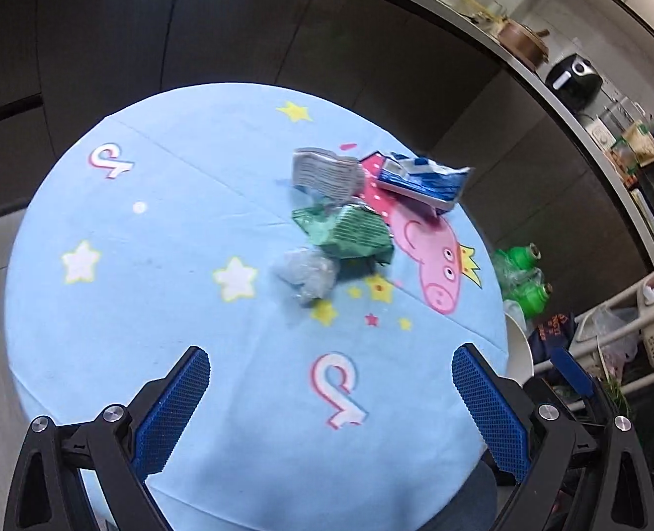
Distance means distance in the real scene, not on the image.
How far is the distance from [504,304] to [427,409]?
0.84 metres

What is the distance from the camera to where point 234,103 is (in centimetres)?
34.8

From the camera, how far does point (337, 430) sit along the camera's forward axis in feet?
0.70

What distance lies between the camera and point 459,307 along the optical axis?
1.078 ft

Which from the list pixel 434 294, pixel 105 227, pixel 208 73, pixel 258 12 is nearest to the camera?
pixel 105 227

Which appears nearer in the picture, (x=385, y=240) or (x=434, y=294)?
(x=385, y=240)

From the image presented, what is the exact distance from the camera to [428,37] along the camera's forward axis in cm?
80.3

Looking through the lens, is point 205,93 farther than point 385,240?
Yes

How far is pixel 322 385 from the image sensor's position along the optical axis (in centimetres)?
22.7

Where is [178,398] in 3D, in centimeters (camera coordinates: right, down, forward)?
(-4.9, 4.3, 8.5)

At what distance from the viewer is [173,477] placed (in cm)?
14.8

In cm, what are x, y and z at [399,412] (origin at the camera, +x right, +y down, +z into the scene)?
(6.3, 12.9, 24.0)

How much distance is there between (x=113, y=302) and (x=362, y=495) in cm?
24.3

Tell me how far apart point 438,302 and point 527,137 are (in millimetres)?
1271

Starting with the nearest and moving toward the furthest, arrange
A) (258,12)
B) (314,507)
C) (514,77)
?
(314,507) < (258,12) < (514,77)

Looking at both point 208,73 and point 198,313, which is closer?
point 198,313

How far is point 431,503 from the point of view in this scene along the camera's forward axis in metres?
0.20

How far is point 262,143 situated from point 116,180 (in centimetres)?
17.0

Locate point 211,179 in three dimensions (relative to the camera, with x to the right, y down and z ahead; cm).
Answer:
(-11.4, -8.5, 27.9)

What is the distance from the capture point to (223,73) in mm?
676

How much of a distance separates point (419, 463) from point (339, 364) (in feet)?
0.39

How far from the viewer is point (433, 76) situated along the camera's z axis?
100.5 centimetres

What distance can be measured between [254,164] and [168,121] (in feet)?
0.40
